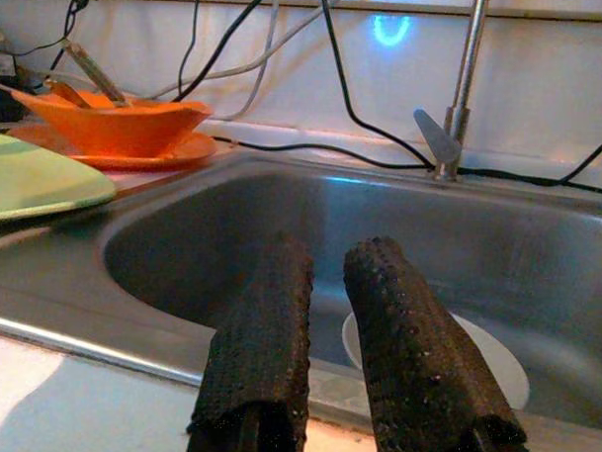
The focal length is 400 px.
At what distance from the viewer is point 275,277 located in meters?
0.079

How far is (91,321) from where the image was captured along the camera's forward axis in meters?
0.157

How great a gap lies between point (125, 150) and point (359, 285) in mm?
348

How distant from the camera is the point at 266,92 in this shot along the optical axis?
1.827 feet

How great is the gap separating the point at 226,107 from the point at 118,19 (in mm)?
211

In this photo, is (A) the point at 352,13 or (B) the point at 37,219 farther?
(A) the point at 352,13

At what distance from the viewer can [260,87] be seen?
0.555 meters

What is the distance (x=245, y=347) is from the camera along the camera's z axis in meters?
0.064

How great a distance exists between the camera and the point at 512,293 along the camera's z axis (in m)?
0.446

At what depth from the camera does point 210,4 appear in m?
0.535

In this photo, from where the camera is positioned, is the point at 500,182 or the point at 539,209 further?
the point at 500,182

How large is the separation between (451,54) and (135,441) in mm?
510

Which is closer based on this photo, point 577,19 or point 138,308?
point 138,308

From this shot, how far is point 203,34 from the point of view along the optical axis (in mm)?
549

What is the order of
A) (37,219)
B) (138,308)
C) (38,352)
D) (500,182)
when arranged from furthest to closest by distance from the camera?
1. (500,182)
2. (37,219)
3. (138,308)
4. (38,352)

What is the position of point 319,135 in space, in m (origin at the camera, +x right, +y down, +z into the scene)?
(0.027, -0.128, 0.554)

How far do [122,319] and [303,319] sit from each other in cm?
11.9

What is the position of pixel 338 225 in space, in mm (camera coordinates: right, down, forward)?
(46, -2, 481)

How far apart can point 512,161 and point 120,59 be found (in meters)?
0.584

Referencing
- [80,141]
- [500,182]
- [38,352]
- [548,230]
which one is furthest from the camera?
[500,182]

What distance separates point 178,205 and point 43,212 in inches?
4.58

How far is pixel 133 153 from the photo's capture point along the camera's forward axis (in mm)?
384

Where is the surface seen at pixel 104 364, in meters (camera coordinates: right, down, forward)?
(-0.069, 0.048, 0.139)
